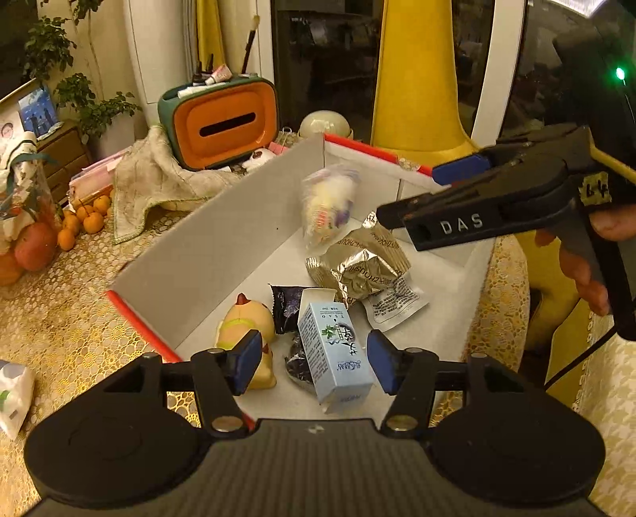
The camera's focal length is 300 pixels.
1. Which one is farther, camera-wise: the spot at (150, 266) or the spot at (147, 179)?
The spot at (147, 179) is more distant.
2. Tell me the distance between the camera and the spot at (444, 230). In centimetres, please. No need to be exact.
13 cm from the camera.
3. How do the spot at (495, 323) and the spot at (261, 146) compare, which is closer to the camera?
The spot at (495, 323), I think.
